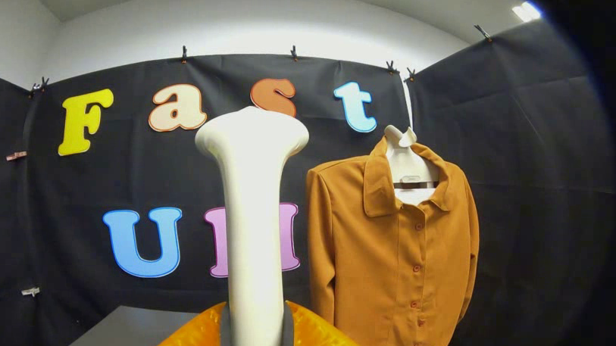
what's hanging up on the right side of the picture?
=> shirt
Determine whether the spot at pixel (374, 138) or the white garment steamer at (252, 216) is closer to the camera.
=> The white garment steamer at (252, 216)
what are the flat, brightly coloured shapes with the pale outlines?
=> letters
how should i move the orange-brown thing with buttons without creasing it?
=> lift it by its hanger and don't let the fabric bunch up.
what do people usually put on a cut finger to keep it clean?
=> a sticking plaster
